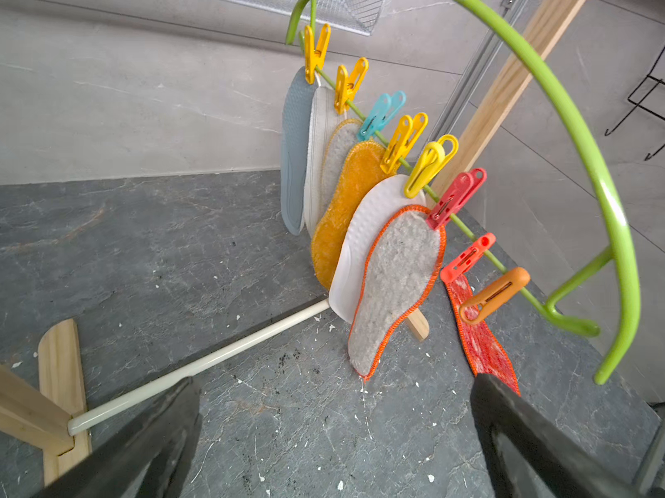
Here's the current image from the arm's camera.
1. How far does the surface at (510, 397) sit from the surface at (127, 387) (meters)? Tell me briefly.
Roughly 0.371 metres in a straight line.
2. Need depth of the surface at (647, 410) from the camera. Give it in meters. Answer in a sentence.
I'd say 0.489 metres.
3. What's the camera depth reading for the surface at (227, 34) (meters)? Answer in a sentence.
I'd estimate 0.416 metres.
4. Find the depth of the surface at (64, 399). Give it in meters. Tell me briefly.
0.281 metres.
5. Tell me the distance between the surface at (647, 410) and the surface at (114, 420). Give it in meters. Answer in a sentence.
It comes to 0.805 metres.
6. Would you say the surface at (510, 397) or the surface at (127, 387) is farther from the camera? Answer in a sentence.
The surface at (127, 387) lies farther out.
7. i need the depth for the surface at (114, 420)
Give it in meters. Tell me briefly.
Roughly 0.291 metres from the viewpoint.
